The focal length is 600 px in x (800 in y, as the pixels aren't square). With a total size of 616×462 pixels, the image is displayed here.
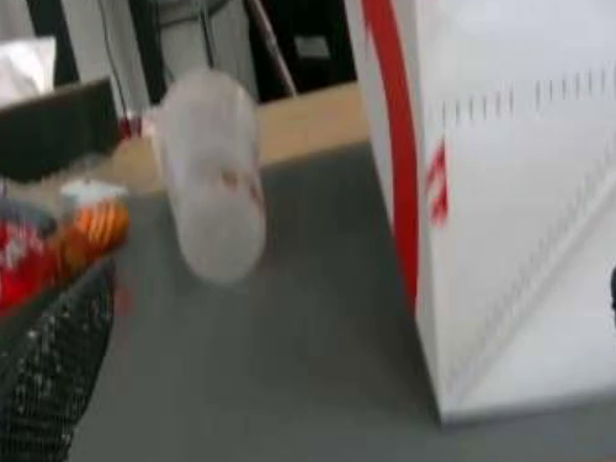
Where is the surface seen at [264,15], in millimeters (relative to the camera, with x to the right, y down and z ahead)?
(-190, -707, 2613)

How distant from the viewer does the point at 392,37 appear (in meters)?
0.23

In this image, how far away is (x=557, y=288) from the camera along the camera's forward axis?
21.6 centimetres

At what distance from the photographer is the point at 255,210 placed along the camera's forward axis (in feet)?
1.31

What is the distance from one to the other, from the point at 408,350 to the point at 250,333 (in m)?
0.10

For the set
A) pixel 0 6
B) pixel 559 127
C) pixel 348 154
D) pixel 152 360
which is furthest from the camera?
pixel 0 6

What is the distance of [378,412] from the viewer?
261mm

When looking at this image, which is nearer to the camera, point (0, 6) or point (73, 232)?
point (73, 232)

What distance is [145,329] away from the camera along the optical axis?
381 millimetres

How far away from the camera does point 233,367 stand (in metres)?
0.32

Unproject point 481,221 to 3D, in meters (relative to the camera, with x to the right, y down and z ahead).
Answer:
(0.062, -0.003, 0.212)

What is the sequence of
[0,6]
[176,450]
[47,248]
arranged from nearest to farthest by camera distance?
[176,450] < [47,248] < [0,6]

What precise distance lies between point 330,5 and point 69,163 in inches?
80.49

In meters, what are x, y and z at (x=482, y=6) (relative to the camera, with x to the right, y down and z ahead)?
(0.057, -0.055, 0.194)

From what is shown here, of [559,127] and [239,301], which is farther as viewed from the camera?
[239,301]

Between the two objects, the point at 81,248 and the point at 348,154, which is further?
the point at 348,154

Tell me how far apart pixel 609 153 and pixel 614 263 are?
0.101 ft

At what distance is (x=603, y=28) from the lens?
19.3cm

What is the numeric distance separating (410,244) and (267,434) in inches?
3.63

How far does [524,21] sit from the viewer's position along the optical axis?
0.19m

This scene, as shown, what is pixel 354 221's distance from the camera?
43.9cm

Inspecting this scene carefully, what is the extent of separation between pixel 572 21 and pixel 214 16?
193.1cm

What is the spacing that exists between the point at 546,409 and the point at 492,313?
0.04 m
